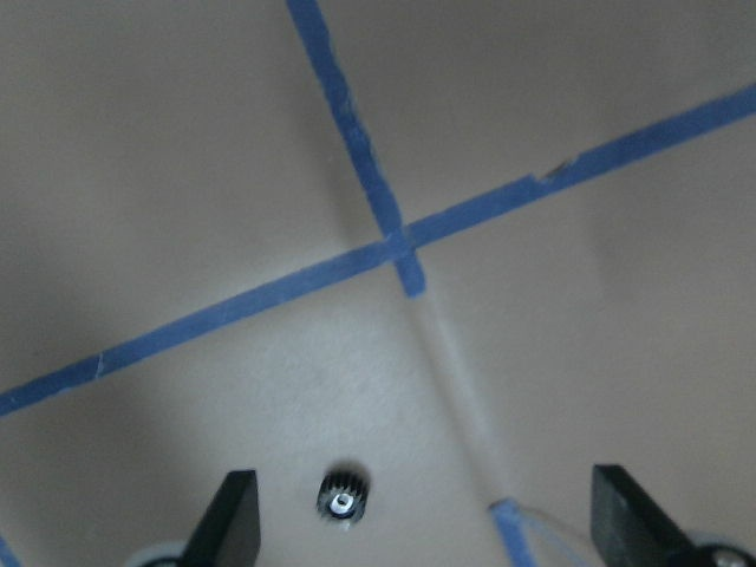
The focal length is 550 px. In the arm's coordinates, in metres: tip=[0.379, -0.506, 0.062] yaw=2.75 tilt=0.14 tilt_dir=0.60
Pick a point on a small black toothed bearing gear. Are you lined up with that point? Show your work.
Small black toothed bearing gear: pixel (343, 496)
Where the gripper would land: (422, 383)
Error right in the picture ≈ -0.035 m
Error up in the picture ≈ -0.054 m
Picture right, in the arm's axes = (cos(yaw), sin(yaw)) = (cos(2.75), sin(2.75)) = (-0.924, 0.382)
Picture up, in the arm's axes = (-sin(yaw), cos(yaw)) = (-0.382, -0.924)
Move = error right × picture right + error up × picture up = -0.035 × (-0.924, 0.382) + (-0.054) × (-0.382, -0.924) = (0.053, 0.037) m
New position = tip + move = (0.379, -0.506) + (0.053, 0.037) = (0.432, -0.469) m
Length of the move = √(0.053² + 0.037²) = 0.065 m
Lined up (within 0.02 m)? 0.065 ≥ 0.02, so no
